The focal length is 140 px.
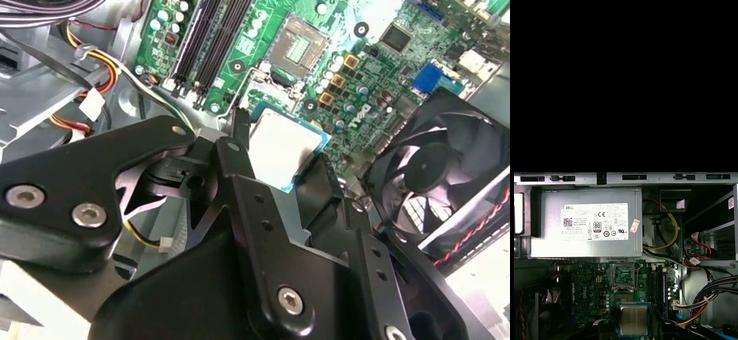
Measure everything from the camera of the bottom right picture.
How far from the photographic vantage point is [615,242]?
0.158 metres

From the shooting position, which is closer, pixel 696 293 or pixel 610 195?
pixel 610 195

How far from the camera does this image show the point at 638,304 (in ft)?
0.498

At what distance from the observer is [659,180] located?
0.149 meters

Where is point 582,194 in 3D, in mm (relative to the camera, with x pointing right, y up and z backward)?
(-49, 74, -159)

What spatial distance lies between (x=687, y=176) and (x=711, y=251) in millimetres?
128

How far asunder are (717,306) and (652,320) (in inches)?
10.30

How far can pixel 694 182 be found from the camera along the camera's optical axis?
150 millimetres

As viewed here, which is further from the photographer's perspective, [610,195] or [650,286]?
[650,286]

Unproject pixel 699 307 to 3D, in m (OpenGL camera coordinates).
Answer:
(0.131, -0.087, -0.244)

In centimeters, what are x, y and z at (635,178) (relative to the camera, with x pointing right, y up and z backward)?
(1.1, 8.7, -15.0)

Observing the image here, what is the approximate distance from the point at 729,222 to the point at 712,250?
0.064m

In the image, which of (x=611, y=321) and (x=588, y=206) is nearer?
(x=611, y=321)

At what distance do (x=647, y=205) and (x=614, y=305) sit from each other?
0.209 metres

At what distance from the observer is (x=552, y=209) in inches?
6.27

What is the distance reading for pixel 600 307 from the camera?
0.970 ft

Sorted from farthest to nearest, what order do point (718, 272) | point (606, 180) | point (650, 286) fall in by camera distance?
point (650, 286) > point (718, 272) > point (606, 180)

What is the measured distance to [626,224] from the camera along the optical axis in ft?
0.519

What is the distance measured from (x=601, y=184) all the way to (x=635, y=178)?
3.8cm

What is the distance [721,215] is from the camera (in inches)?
7.36

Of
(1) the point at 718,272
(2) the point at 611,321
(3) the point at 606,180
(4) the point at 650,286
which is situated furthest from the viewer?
(4) the point at 650,286

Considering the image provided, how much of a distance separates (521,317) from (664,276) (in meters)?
0.230

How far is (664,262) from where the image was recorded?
29.9cm
